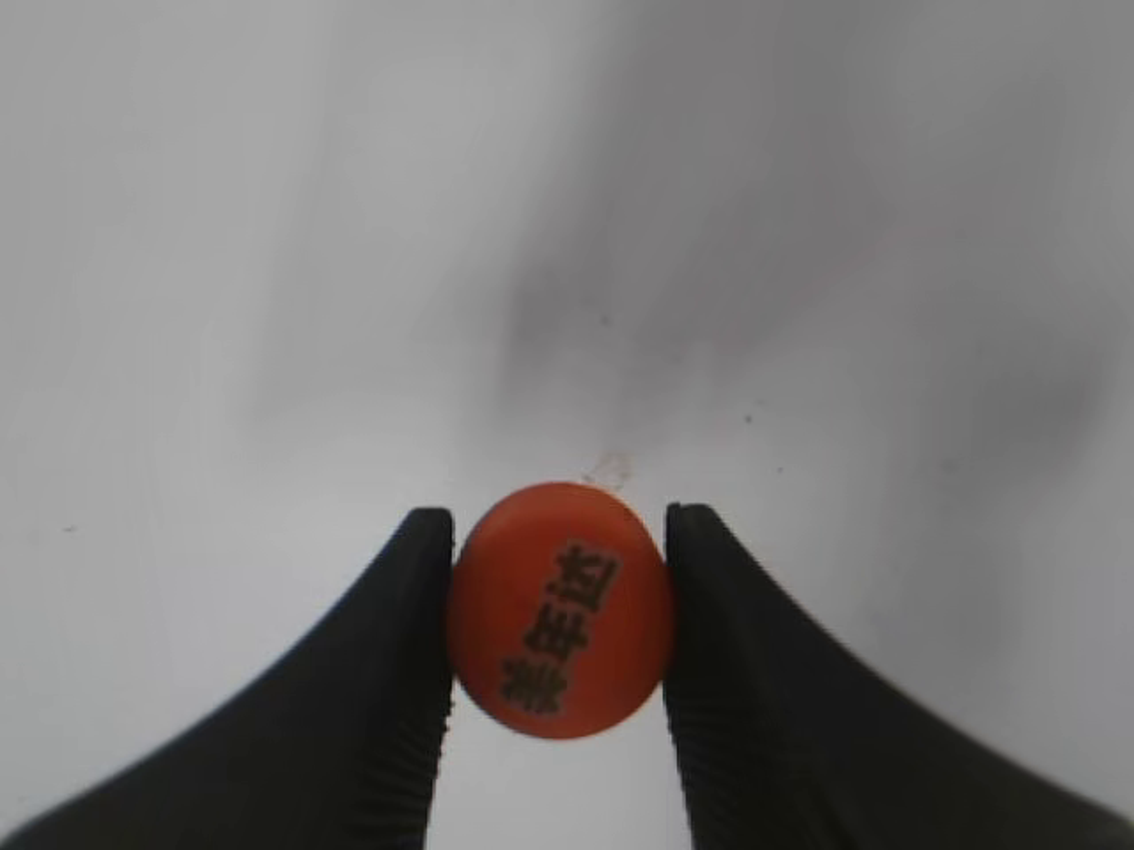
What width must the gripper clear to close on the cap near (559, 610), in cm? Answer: 2.6 centimeters
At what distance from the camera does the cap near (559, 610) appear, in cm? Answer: 9.9 centimeters
